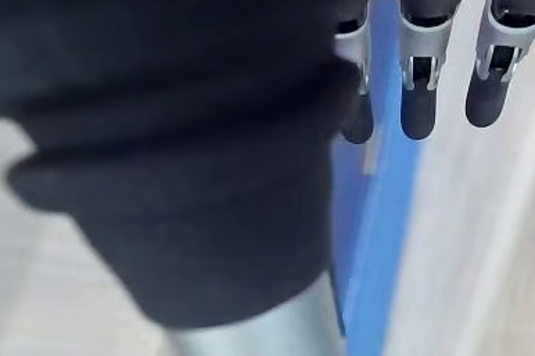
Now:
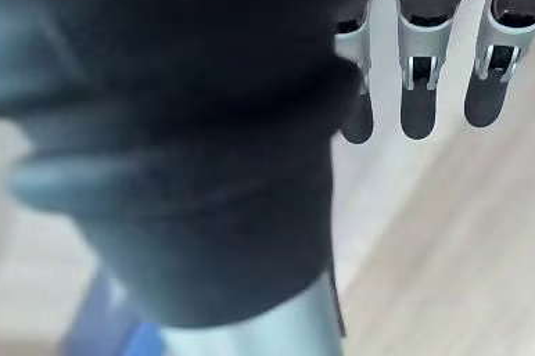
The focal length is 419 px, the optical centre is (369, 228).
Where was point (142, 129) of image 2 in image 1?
on the gripper
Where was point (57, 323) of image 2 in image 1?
out of view
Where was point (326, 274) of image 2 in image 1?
on the gripper
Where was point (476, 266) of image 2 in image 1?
out of view
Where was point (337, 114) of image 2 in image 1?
on the gripper
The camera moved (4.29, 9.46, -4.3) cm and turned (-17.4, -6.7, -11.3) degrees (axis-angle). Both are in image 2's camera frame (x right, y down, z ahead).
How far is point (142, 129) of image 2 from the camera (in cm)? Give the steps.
Match in image 1: it moves with the camera, so can't triangulate
Depth by eye ≈ 4.5 cm
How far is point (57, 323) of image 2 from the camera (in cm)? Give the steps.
Match in image 1: out of view, so can't triangulate
Depth by eye ≈ 62.5 cm
